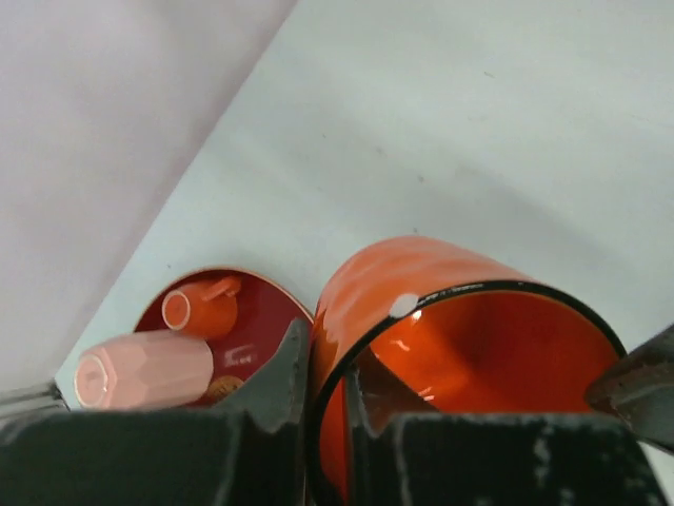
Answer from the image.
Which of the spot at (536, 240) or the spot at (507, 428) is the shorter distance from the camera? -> The spot at (507, 428) is closest.
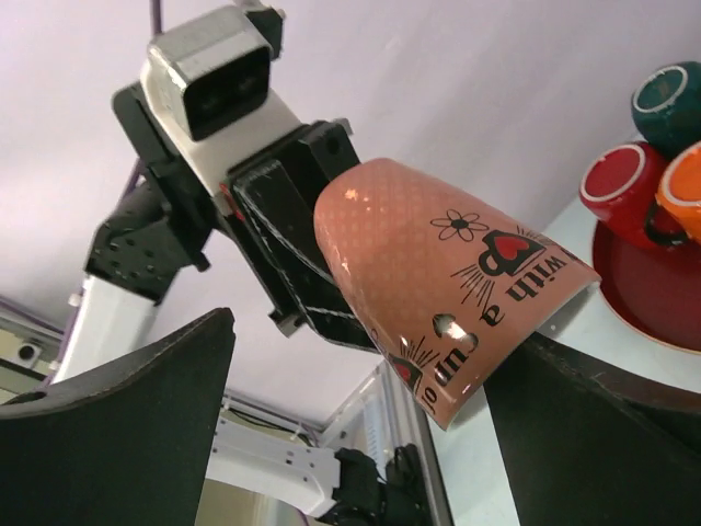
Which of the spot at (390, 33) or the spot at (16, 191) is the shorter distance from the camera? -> The spot at (390, 33) is closest.
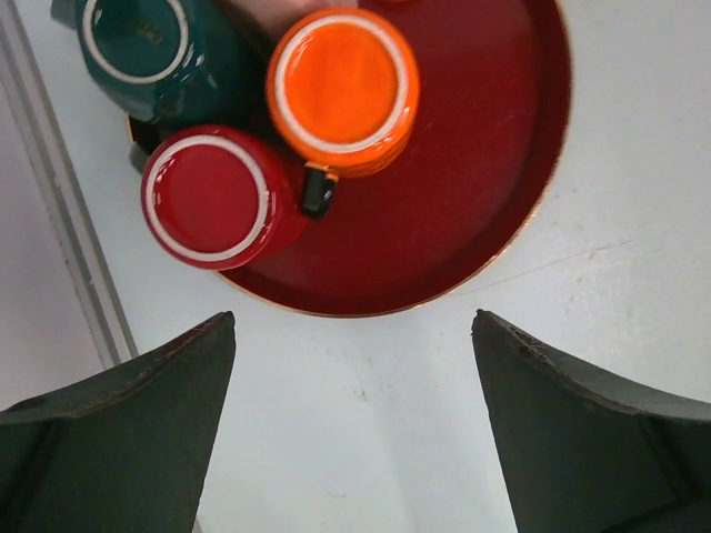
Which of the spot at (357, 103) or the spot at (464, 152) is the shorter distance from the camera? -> The spot at (357, 103) is closest.
